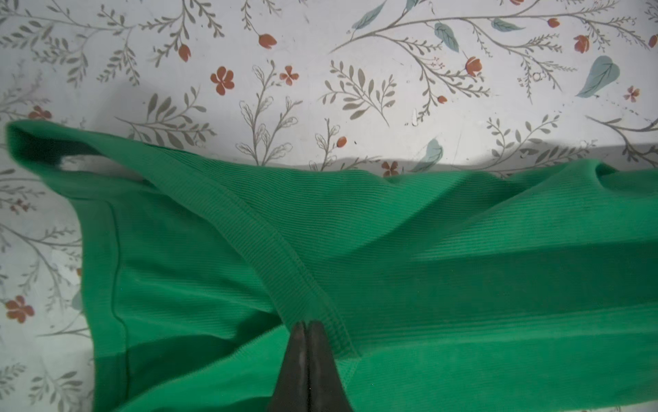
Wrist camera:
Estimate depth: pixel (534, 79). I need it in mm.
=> 159
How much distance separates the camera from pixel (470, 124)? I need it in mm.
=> 160
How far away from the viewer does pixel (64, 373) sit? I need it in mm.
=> 163
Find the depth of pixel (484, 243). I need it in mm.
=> 141
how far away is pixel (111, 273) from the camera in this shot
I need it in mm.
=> 153
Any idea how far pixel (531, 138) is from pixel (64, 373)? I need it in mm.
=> 365
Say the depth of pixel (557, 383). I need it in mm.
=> 153
